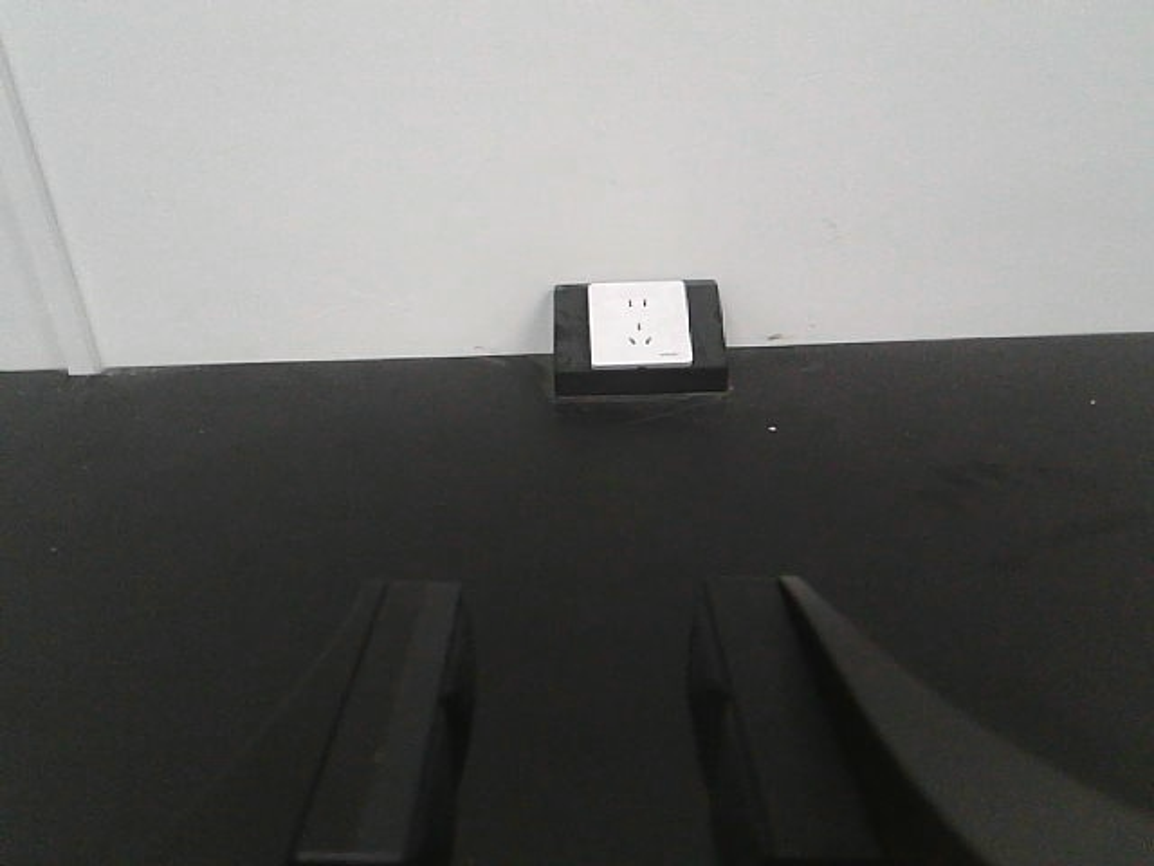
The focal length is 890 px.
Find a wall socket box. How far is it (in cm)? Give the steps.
Location: (626, 338)
Opposite edges: (554, 341), (722, 334)
Size in the image = √((722 - 554)² + (341 - 334)²) = 168 px
Real size ≈ 14.4 cm
Distance = focal length · real size / size in the image = 890 · 14.4 / 168 = 76.3 cm
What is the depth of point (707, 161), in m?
0.756
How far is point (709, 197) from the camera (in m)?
0.771
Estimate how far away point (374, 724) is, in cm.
8.6
